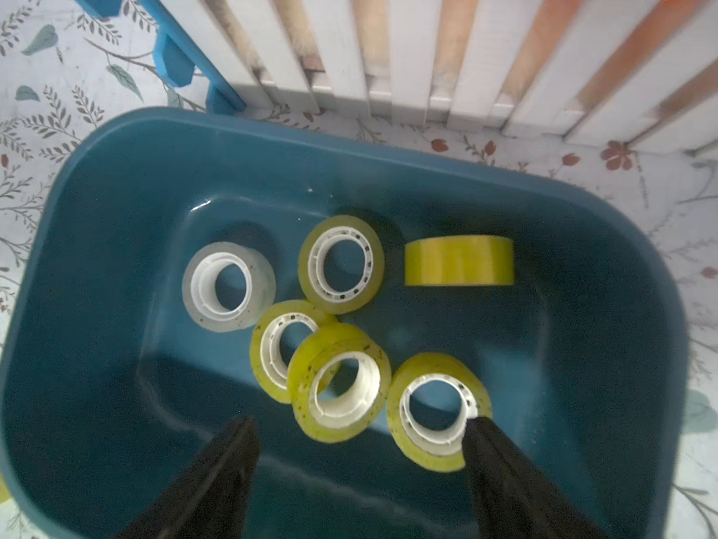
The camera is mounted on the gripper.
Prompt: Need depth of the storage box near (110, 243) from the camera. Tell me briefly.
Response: Close to 154 millimeters.

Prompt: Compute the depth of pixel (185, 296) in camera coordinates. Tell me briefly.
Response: Roughly 167 millimeters.

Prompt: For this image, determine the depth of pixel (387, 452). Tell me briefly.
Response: Roughly 164 millimeters.

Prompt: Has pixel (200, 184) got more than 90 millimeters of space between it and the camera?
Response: Yes.

